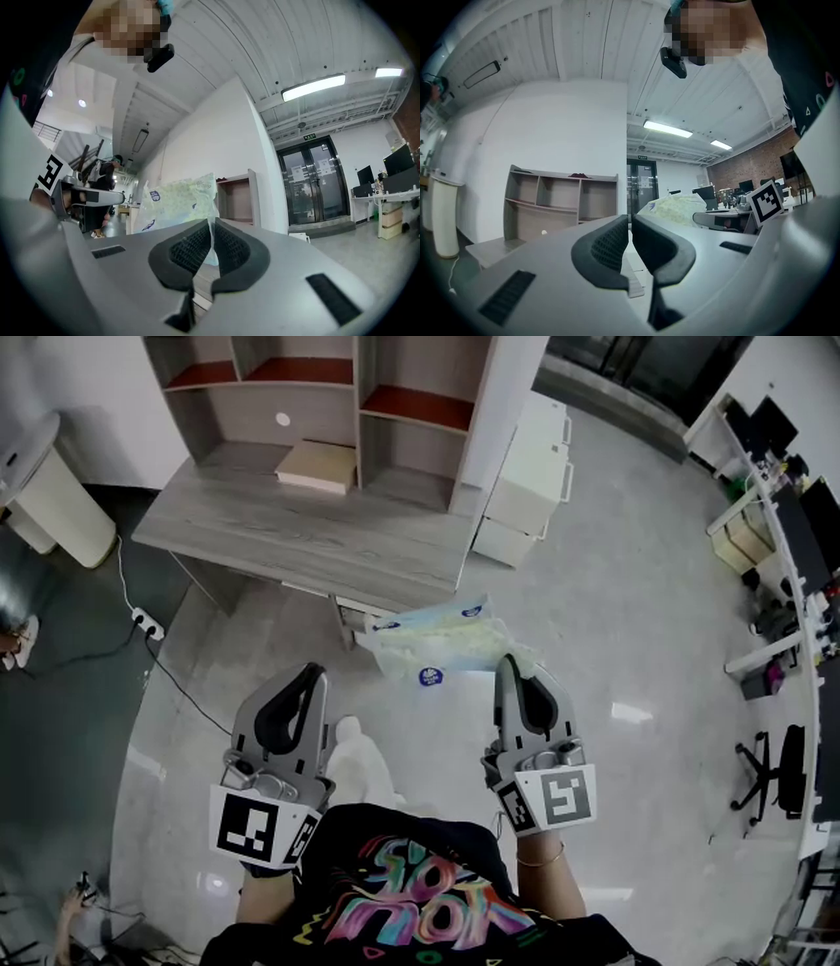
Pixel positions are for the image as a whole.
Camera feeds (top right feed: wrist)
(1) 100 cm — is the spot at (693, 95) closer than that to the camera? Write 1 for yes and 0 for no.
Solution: 0
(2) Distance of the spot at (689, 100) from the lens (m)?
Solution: 1.813 m
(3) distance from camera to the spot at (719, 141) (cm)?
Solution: 279.6 cm
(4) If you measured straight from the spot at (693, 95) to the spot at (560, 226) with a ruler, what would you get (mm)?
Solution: 3024 mm
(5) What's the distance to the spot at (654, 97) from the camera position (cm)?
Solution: 186.2 cm
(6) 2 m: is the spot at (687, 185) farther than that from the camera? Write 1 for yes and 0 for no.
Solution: 1
